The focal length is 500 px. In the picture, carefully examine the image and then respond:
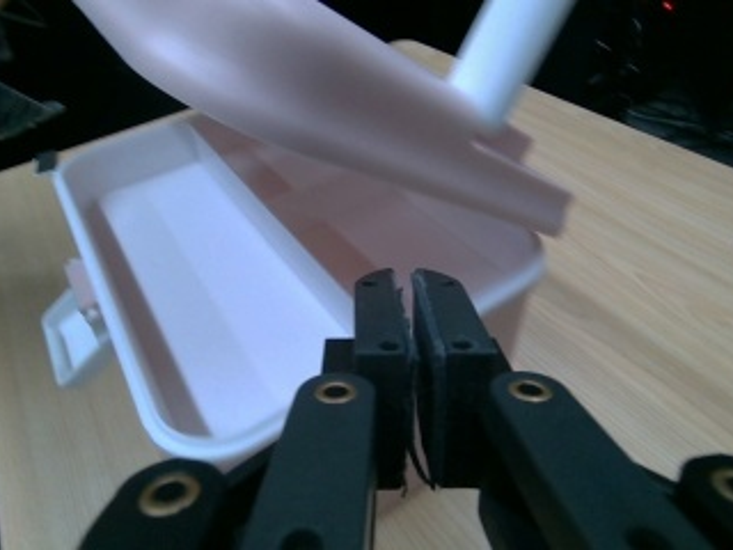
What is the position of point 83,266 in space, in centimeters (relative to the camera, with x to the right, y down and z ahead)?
(-11.8, -0.3, 20.5)

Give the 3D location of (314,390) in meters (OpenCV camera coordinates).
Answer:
(-0.007, 0.016, 0.071)

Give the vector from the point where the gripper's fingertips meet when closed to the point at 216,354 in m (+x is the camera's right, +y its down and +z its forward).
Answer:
(-0.068, 0.023, 0.086)

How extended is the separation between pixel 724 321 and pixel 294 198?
0.941ft

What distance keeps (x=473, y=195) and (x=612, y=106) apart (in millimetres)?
1914

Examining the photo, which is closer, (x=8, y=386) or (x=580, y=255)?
(x=8, y=386)

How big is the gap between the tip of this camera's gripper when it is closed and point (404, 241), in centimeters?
13.0

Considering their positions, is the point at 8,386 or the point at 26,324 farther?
the point at 26,324

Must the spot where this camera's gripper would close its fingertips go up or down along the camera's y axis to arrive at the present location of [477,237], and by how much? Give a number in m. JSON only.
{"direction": "up", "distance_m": 0.025}

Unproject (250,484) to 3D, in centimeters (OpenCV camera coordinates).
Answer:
(-1.5, 2.7, 6.3)

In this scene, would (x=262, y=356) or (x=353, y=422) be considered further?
(x=262, y=356)

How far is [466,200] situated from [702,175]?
15.99 inches

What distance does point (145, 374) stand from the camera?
163 mm

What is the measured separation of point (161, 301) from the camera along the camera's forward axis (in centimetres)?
22.1

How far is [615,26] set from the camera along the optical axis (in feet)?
5.350

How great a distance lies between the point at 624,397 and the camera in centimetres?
28.9

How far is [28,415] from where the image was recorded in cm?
30.2

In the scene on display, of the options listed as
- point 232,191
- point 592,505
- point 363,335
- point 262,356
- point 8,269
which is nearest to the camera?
point 592,505

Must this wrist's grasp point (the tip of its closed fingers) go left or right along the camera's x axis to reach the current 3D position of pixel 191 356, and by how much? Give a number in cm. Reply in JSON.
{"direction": "left", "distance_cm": 7.8}

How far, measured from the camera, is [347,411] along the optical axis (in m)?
0.066

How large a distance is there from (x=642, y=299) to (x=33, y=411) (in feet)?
1.326

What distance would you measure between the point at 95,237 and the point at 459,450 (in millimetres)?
234

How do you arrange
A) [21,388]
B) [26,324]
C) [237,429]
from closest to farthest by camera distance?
[237,429], [21,388], [26,324]

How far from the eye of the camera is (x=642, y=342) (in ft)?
1.034

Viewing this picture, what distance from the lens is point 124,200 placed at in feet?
0.912

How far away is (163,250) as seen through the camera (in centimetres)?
24.6

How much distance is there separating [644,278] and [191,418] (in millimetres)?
320
